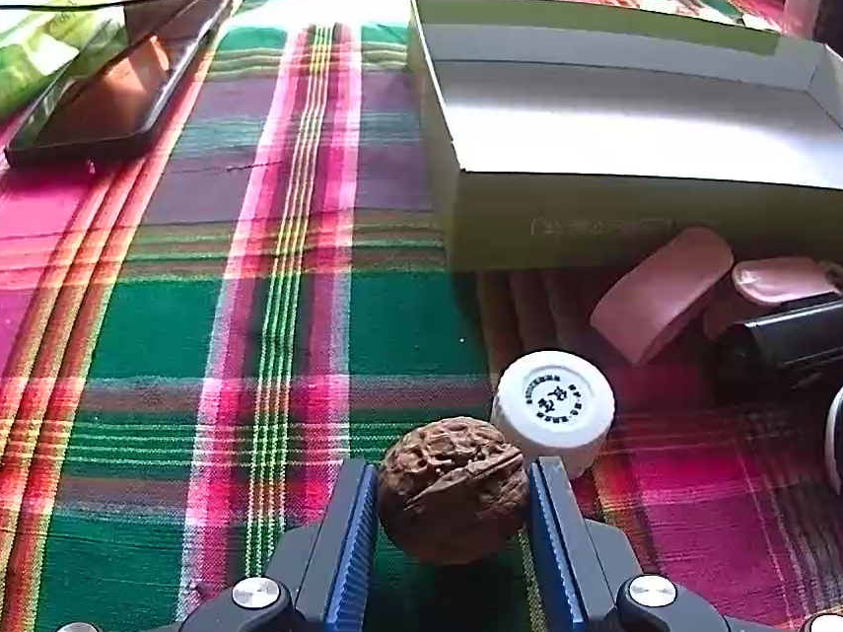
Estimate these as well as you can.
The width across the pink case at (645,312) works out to 2.0 centimetres.
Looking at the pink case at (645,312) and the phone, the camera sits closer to the pink case.
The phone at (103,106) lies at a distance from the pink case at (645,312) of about 23.2 centimetres.
